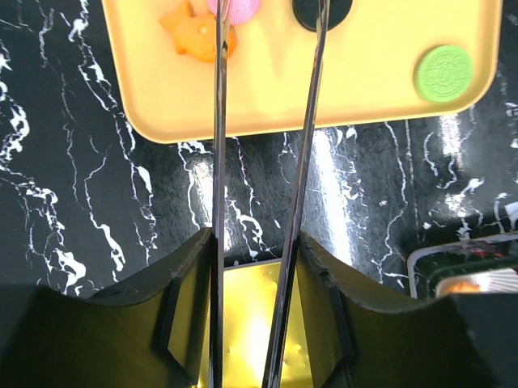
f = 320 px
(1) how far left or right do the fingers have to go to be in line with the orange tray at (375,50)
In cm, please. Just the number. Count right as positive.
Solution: 10
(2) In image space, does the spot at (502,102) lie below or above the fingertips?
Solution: above
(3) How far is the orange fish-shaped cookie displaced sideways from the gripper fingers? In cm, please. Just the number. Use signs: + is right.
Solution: -5
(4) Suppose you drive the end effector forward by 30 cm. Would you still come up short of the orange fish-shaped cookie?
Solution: no
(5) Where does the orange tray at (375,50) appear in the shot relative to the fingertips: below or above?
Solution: above
